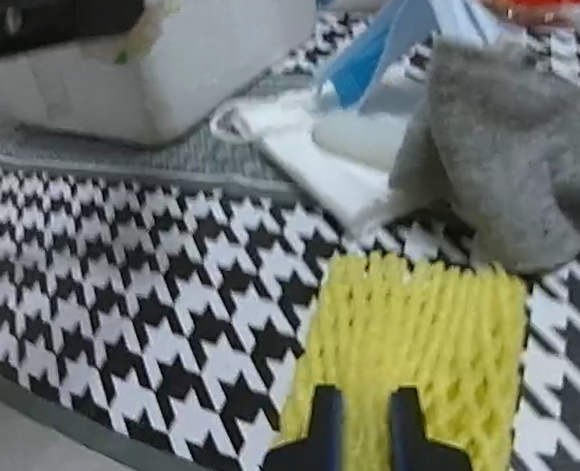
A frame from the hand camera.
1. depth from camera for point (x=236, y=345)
~171 millimeters
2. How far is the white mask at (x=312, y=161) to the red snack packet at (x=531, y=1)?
~242 millimeters
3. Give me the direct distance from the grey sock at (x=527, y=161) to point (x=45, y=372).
~188 millimeters
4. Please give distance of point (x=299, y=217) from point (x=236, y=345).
~65 millimeters
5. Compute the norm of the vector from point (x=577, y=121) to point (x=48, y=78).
~282 millimeters
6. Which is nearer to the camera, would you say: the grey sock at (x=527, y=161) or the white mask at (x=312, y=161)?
the grey sock
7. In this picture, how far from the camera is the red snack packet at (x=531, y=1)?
~335 millimeters
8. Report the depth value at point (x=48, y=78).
~288 millimeters
